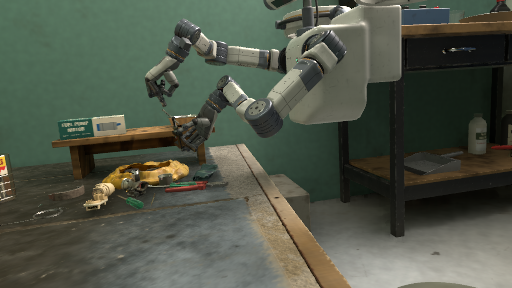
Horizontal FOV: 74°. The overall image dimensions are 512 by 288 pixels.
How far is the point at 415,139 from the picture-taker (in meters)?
2.148

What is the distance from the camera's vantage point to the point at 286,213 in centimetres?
80.4

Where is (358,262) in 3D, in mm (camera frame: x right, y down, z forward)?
(401, 463, 1326)

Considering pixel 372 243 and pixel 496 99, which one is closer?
pixel 372 243

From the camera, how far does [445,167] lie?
1598 millimetres

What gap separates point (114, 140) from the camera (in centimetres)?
128.8

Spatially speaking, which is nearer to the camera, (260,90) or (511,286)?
(511,286)

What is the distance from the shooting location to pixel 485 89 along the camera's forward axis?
221.0cm

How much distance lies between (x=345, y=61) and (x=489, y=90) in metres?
1.734

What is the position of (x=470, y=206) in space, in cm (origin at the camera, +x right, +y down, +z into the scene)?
(114.2, 33.3, 180.6)

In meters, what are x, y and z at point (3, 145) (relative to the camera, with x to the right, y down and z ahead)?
(-1.229, 0.007, 1.651)

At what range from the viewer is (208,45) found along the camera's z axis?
1122mm

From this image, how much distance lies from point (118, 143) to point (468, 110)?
83.42 inches

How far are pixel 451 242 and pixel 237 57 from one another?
46.07 inches

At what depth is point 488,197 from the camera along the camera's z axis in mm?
1918

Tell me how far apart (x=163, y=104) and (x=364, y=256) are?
0.980 metres

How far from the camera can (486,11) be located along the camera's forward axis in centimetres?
213.1

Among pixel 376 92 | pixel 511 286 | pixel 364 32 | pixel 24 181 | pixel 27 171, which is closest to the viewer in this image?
pixel 364 32

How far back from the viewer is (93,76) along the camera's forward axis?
1695mm

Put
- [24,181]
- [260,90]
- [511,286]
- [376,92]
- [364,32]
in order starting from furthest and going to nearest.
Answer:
[376,92] > [260,90] > [24,181] > [511,286] > [364,32]

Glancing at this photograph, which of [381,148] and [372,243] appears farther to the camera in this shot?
[381,148]

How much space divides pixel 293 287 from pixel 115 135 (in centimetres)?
101.6

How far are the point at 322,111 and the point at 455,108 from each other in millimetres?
1571
